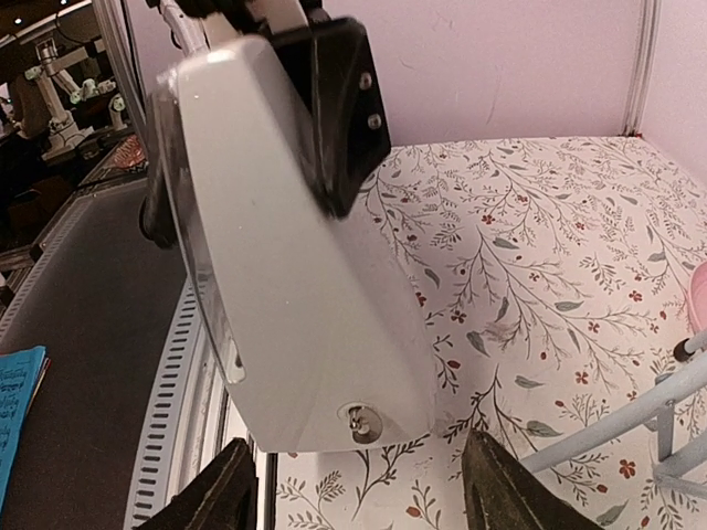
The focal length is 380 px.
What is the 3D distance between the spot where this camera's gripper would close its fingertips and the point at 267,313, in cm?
6.4

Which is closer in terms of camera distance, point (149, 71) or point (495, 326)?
point (495, 326)

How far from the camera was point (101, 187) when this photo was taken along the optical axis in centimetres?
71.2

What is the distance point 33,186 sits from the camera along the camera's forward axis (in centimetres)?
210.7

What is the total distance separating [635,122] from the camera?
641 millimetres

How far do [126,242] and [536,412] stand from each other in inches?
23.16

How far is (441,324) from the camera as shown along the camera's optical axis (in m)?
0.350

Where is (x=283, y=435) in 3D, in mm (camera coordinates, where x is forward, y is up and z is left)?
(166, -83, 35)

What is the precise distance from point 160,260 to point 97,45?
528 mm

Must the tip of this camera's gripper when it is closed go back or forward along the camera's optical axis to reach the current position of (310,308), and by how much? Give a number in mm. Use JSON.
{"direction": "forward", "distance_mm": 41}

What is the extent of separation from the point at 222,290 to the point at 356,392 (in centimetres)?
6.8

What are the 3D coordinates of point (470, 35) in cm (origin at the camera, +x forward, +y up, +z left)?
(56.7, 40.5, -20.5)

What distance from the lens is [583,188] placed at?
491 mm

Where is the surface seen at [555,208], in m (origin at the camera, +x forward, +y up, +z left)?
(0.462, 0.075, -0.273)

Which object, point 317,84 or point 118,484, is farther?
point 118,484

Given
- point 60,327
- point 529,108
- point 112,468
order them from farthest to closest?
point 529,108, point 60,327, point 112,468

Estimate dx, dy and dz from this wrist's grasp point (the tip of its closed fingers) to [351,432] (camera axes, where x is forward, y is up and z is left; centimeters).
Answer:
(6.6, -2.5, 0.3)

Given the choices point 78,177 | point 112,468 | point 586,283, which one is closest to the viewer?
point 112,468

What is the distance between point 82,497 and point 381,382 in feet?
1.048

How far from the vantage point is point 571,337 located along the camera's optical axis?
31.5 cm

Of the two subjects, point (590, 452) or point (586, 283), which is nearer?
point (590, 452)

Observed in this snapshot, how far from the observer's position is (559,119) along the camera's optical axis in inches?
26.60

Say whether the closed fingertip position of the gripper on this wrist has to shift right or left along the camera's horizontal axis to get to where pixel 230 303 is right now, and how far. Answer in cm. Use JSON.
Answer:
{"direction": "left", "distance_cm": 4.8}

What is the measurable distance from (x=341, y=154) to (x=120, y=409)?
13.63 inches

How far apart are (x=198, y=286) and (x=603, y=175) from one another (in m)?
0.621

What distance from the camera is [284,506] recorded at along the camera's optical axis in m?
0.237

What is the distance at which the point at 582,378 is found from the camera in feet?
0.925
